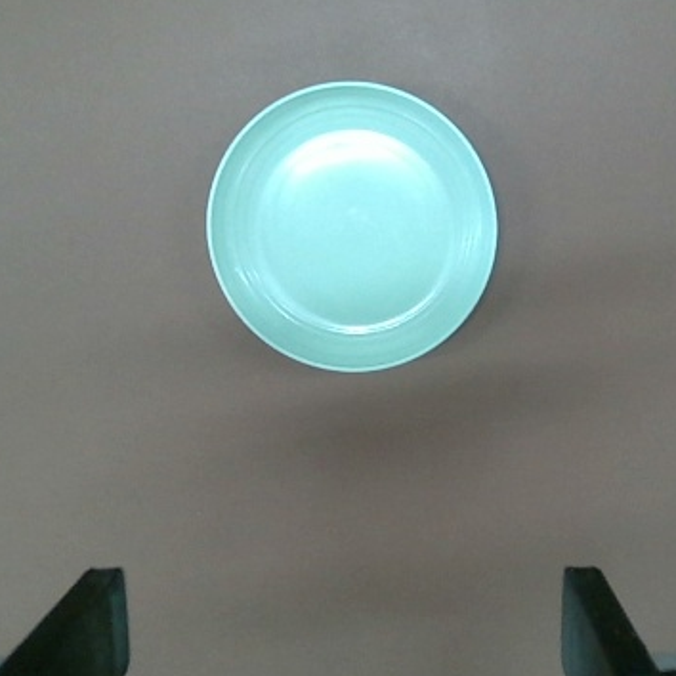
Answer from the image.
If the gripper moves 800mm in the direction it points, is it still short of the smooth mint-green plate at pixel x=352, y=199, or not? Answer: No
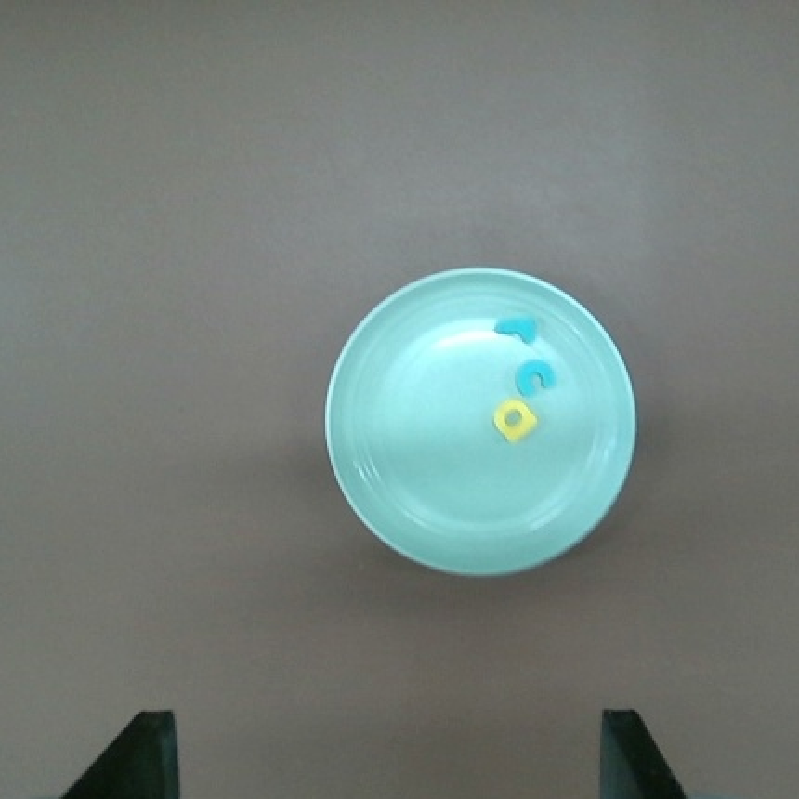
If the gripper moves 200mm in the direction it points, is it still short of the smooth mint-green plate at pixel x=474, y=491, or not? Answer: Yes
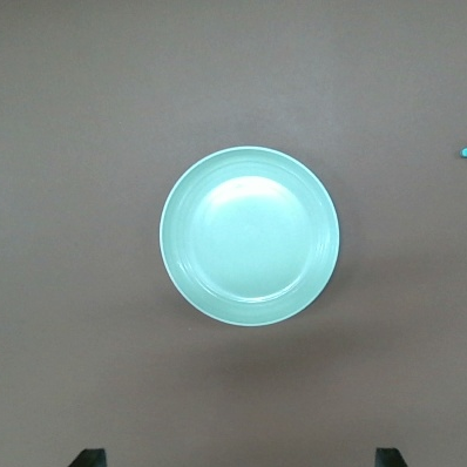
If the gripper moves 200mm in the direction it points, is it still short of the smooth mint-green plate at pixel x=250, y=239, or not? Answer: Yes
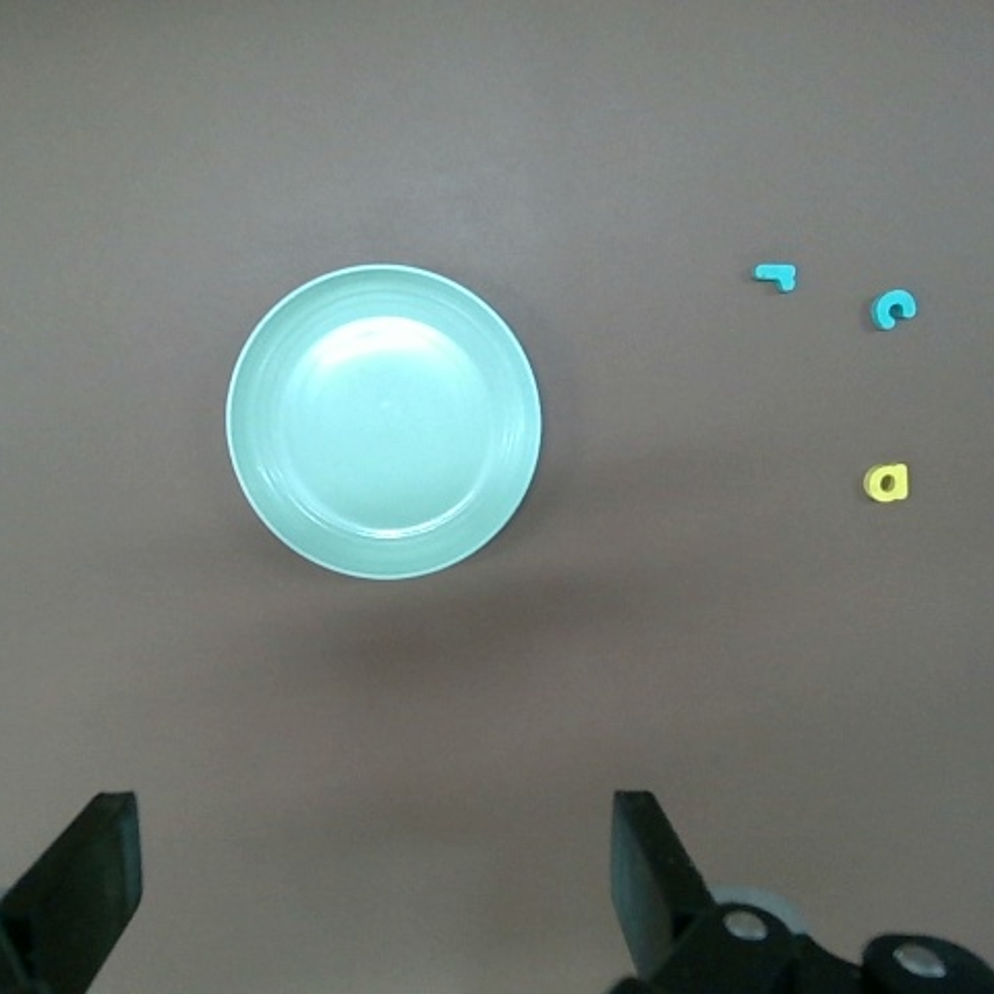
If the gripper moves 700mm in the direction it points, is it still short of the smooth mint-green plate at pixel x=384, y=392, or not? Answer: No
